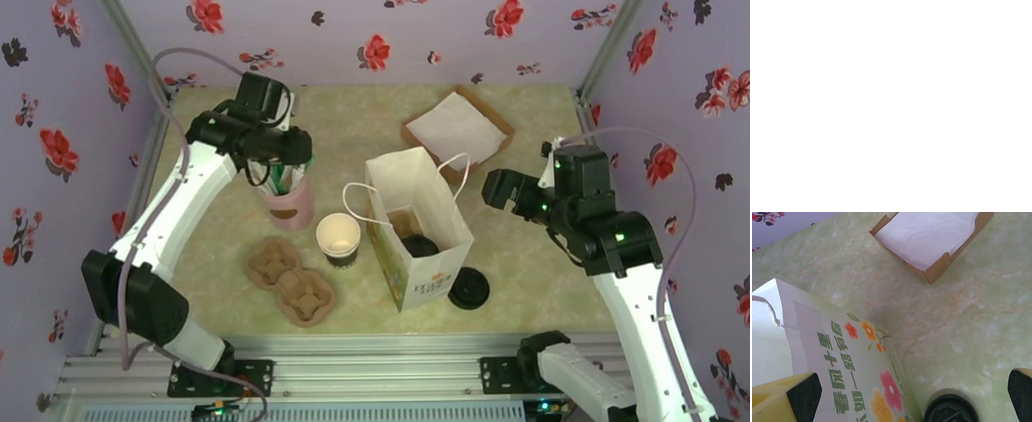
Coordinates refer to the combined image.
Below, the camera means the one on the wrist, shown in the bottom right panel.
planar end effector move to the black lid at column 951, row 411 (meters; count right and down as positive): 0.064, 0.214
the black lid at column 951, row 411 ahead of fingertips along the approach axis (meters): 0.137
